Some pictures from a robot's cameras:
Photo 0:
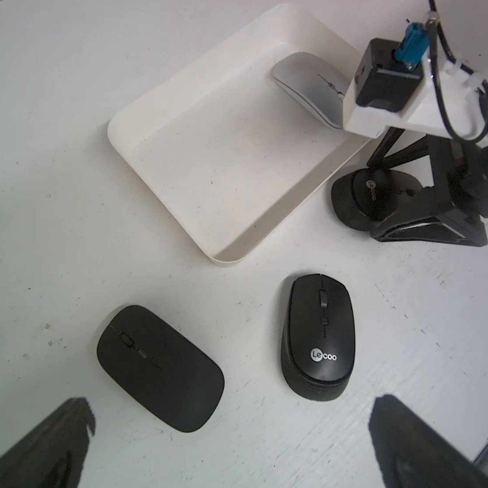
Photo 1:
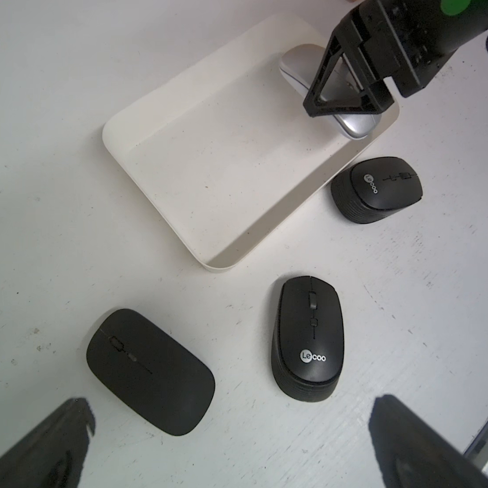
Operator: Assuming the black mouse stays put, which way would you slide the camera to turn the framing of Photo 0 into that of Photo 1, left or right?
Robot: Right
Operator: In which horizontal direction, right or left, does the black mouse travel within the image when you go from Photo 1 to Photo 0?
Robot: Right
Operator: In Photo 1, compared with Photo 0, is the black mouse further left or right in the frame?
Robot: Left
